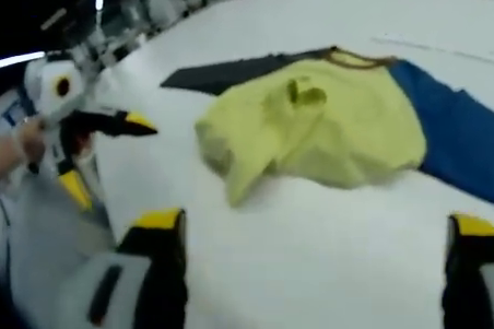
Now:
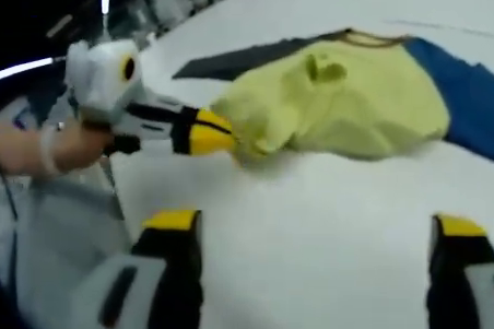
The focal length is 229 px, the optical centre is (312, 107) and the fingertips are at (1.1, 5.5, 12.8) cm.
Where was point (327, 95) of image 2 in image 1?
[307, 119]
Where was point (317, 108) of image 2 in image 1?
[297, 132]
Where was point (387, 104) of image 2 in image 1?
[365, 131]
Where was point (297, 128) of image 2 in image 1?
[277, 152]
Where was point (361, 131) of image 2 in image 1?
[337, 160]
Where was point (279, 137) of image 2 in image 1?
[259, 160]
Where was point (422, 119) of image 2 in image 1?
[397, 150]
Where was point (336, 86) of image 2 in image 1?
[316, 110]
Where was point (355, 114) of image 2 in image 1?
[332, 143]
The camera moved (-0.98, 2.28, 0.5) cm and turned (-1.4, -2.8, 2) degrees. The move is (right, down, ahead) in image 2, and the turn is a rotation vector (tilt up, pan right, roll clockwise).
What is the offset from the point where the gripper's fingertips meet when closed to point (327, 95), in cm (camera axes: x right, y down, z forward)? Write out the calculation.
Match in image 1: (307, 119)
Lens distortion: small
With the camera's turn undone = (307, 119) rotated by (1.4, 2.8, -2) degrees = (319, 113)
Parallax in y = 113 - 95 = 18 px
Pixels from centre = 113 - 107 = 6 px
Depth = (focal length × move down - pixels from centre × move ahead) / parallax = (229 × 2.28 - 6 × 0.5) / 18 = (522.12 - 3) / 18 = 519.12 / 18 = 28.8 cm
Right of the camera = (x - centre x) × depth / focal length = (327 - 312) × 28.8 / 229 = 1.9 cm
Down from the camera = (y - centre y) × depth / focal length = (95 - 107) × 28.8 / 229 = -1.5 cm
Offset = (right, down, depth) - fingertips = (1.9, -1.5, 28.8) - (1.1, 5.5, 12.8) = (0.8, -7.0, 16.0) cm
Between the fingers? no
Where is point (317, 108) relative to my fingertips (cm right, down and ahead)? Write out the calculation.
Match in image 1: (297, 132)
Lens distortion: small
With the camera's turn undone = (297, 132) rotated by (1.4, 2.8, -2) degrees = (309, 127)
Parallax in y = 127 - 108 = 19 px
Pixels from centre = 127 - 107 = 20 px
Depth = (focal length × move down - pixels from centre × move ahead) / parallax = (229 × 2.28 - 20 × 0.5) / 19 = (522.12 - 10) / 19 = 512.12 / 19 = 27.0 cm
Right of the camera = (x - centre x) × depth / focal length = (317 - 312) × 27.0 / 229 = 0.6 cm
Down from the camera = (y - centre y) × depth / focal length = (108 - 107) × 27.0 / 229 = 0.1 cm
Offset = (right, down, depth) - fingertips = (0.6, 0.1, 27.0) - (1.1, 5.5, 12.8) = (-0.5, -5.4, 14.2) cm
Between the fingers? no
